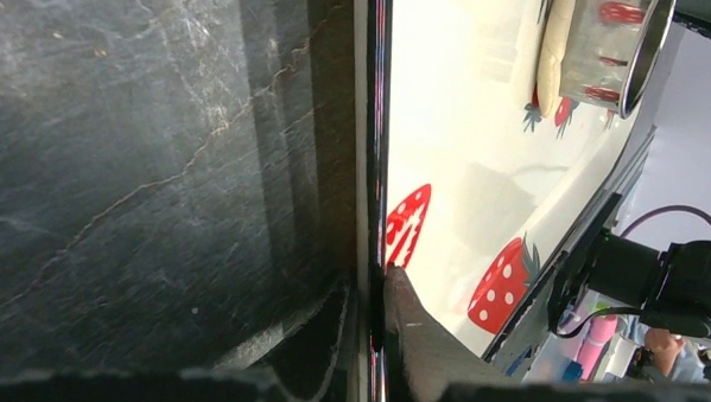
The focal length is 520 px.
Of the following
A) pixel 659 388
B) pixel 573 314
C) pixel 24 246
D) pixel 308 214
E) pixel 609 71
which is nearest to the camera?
pixel 659 388

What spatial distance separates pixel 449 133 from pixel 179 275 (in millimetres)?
97

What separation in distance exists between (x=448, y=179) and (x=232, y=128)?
96 millimetres

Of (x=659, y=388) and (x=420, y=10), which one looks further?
(x=420, y=10)

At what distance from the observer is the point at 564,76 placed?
0.21 meters

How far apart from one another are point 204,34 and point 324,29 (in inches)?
1.19

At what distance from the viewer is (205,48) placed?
87 millimetres

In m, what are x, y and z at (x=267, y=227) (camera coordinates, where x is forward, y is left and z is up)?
(0.115, 0.019, -0.006)

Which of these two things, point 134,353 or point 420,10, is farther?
point 420,10

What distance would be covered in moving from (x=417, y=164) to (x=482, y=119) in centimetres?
4.3

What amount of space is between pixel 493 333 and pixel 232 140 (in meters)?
0.20

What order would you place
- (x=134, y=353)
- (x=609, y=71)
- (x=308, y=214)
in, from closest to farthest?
(x=134, y=353), (x=308, y=214), (x=609, y=71)

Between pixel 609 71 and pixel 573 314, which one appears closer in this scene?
pixel 609 71

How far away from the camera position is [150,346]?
0.326ft

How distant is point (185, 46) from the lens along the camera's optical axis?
8.4 centimetres

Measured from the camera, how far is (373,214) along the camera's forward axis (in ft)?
0.40

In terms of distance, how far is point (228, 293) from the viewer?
112mm

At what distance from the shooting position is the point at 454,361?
0.08 metres

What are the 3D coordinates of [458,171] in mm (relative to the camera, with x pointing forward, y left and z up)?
(180, -36, 10)

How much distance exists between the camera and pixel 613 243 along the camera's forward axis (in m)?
0.50

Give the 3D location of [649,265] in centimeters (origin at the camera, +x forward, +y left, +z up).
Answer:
(47.5, -28.1, -6.1)

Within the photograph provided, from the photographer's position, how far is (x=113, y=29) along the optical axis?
0.243 ft

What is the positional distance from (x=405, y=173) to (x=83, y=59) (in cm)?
9.2
